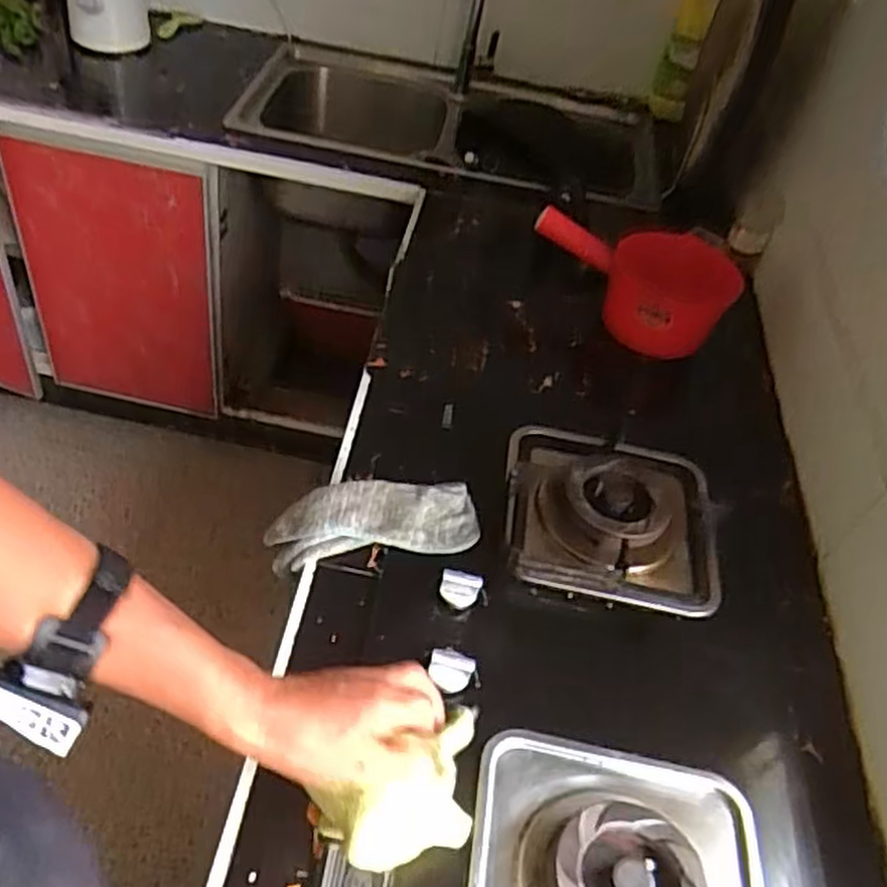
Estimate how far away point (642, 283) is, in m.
1.014
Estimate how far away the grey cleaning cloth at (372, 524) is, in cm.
80.1
